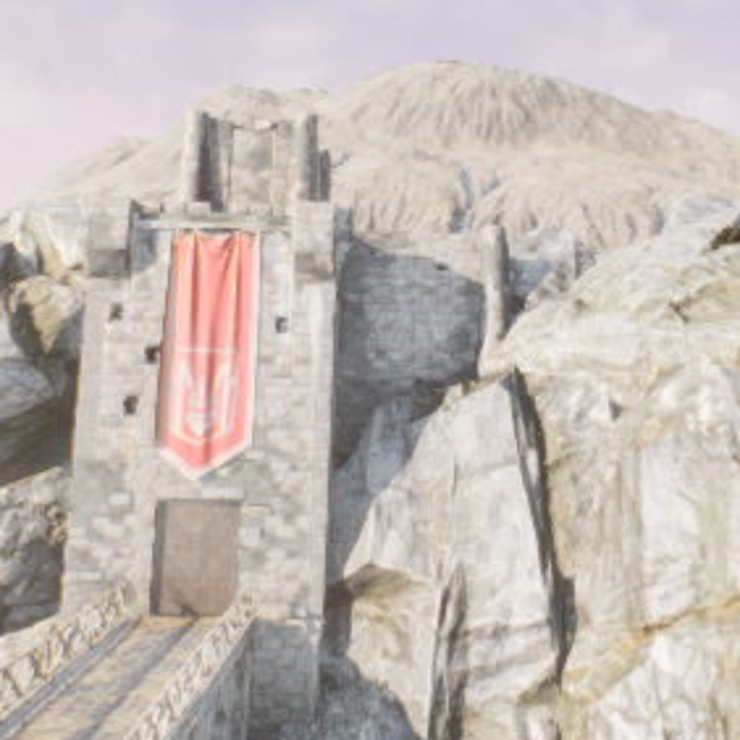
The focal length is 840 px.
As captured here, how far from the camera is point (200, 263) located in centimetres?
3151

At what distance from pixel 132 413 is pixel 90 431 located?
1.54 meters

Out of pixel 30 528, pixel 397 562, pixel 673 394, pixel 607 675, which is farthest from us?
pixel 30 528

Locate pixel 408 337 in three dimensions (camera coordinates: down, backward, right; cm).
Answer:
(-151, -3426, 165)

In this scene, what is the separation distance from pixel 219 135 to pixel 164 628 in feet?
65.7

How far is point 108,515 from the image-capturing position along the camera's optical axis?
31738 mm

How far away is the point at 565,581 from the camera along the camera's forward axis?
28.2 m

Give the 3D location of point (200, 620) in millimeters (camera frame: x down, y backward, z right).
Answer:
(8283, -31075, -5601)

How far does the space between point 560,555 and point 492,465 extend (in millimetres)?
3869

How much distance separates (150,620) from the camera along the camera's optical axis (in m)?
31.1

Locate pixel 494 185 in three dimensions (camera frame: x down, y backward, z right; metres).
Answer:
(-17.63, -76.62, 11.85)

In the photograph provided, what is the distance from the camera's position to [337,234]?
3140cm

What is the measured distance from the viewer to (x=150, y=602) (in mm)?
31800

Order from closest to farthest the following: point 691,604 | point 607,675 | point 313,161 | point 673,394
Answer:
point 691,604, point 607,675, point 673,394, point 313,161

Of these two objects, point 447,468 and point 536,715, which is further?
point 447,468

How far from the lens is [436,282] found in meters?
34.2

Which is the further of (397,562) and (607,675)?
(397,562)

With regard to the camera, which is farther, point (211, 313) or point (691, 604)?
point (211, 313)

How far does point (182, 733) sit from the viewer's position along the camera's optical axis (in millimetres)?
21966

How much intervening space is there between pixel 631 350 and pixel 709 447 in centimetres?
589

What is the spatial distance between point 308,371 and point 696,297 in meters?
14.5

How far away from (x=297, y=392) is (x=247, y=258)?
208 inches

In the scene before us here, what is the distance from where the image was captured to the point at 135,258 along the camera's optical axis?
104 ft
